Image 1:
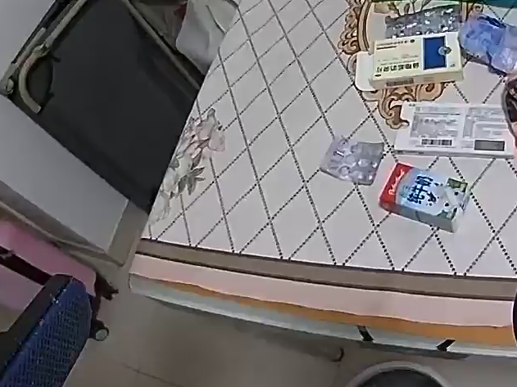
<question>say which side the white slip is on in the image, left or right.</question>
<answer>right</answer>
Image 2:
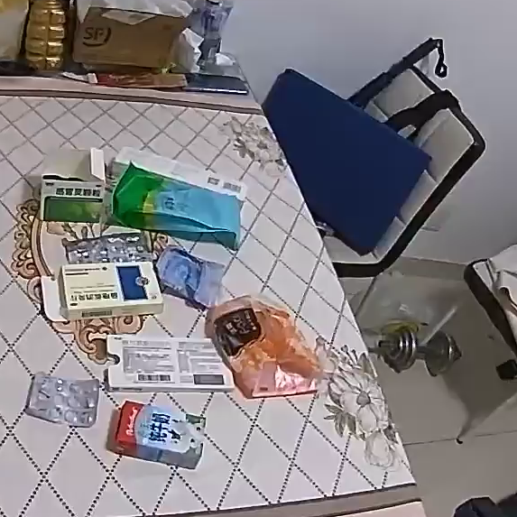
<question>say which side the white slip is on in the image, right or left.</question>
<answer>left</answer>
